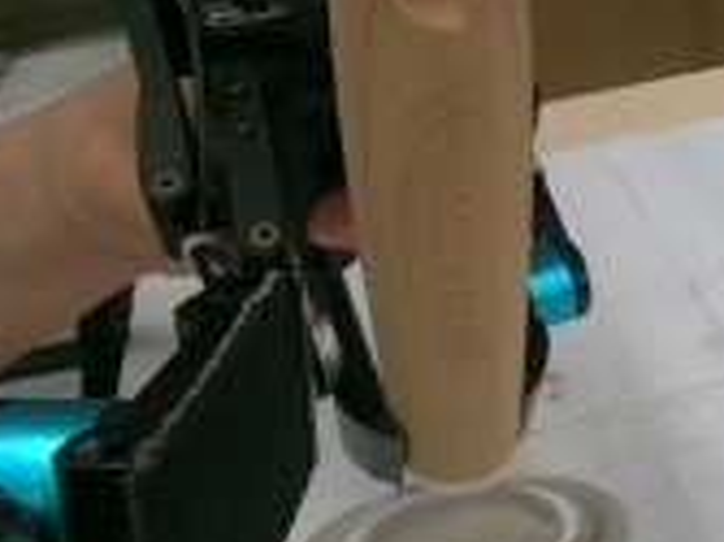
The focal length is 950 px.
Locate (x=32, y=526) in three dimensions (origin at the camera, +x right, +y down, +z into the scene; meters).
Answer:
(-0.025, 0.020, 0.078)

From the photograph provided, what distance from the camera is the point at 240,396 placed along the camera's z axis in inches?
3.45

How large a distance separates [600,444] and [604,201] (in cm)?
16.4

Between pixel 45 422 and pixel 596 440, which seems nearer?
pixel 45 422

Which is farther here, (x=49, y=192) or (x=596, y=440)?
(x=596, y=440)

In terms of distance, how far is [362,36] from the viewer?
10.6cm

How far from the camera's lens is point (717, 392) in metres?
0.339

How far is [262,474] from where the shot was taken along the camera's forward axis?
0.092 metres

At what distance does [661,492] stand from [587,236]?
6.30 inches

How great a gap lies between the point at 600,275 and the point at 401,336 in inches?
11.67

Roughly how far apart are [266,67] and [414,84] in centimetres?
11.3

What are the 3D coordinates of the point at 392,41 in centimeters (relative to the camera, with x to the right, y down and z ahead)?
(0.4, -2.5, 10.5)

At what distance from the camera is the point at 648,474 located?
31.5cm

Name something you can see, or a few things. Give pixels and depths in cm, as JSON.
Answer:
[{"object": "handle", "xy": [427, 179], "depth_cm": 11.6}]

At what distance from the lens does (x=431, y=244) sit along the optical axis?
12.2cm

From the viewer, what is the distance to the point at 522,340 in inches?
5.45

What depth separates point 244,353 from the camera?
8.9cm

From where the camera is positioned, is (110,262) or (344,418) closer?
(344,418)
